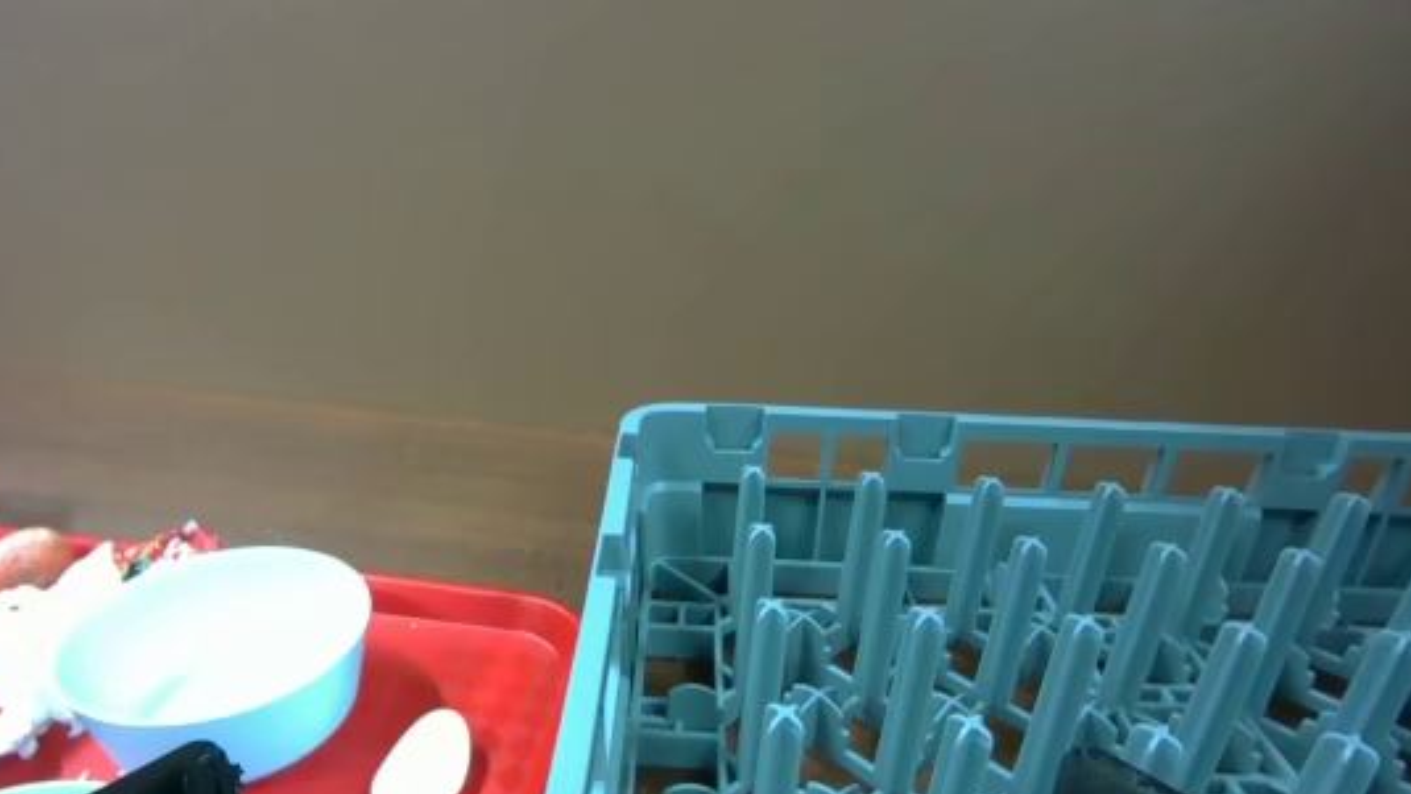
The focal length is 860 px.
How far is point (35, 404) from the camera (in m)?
0.68
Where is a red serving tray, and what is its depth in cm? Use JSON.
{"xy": [473, 644], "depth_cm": 41.1}
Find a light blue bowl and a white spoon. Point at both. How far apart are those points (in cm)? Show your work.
Light blue bowl: pixel (214, 658), depth ~ 38.4 cm
White spoon: pixel (420, 776), depth ~ 32.2 cm
Offset across the image ~ 11.3 cm
Depth offset = 38.4 - 32.2 = 6.2 cm
Straight-line distance = sqrt(offset across the image**2 + depth offset**2) = sqrt(11.3**2 + 6.2**2) = 12.9 cm
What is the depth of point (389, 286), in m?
0.64
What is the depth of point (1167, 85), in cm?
49.4
